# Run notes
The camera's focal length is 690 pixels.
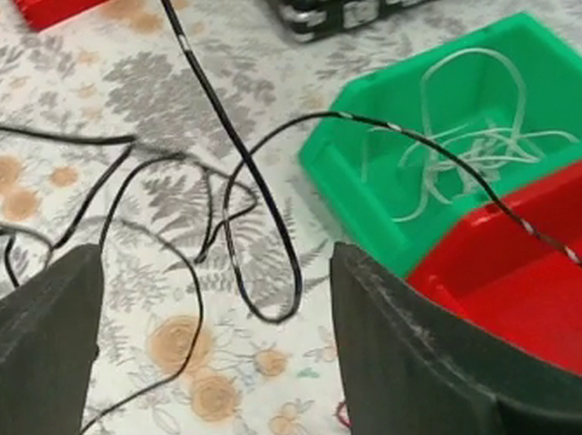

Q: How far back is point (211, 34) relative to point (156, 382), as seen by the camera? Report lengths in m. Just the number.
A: 0.188
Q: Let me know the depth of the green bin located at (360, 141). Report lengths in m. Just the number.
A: 0.471
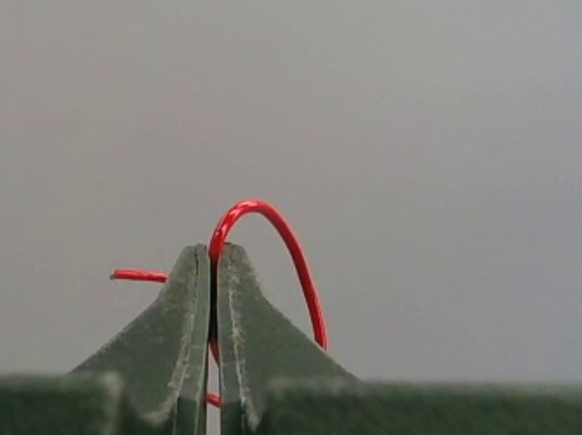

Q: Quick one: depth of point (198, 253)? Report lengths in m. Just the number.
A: 0.137
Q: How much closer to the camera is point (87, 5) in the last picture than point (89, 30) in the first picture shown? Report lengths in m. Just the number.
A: 0.095
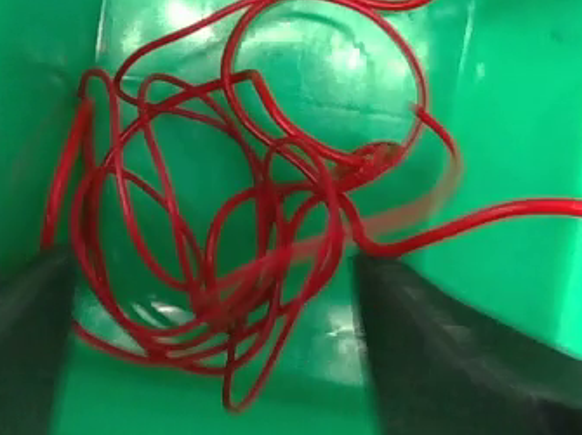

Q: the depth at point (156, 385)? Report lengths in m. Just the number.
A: 0.189
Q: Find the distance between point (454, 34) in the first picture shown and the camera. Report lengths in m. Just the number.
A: 0.583
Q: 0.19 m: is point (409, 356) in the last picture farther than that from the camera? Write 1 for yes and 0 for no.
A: 0
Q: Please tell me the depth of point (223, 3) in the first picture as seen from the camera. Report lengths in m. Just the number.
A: 0.625
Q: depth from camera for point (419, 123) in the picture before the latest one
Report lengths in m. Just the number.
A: 0.565
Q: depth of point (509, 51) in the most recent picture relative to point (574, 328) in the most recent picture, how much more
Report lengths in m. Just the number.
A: 0.034
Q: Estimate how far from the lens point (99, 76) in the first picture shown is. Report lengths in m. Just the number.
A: 0.575
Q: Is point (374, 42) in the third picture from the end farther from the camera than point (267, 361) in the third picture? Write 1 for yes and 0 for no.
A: 1
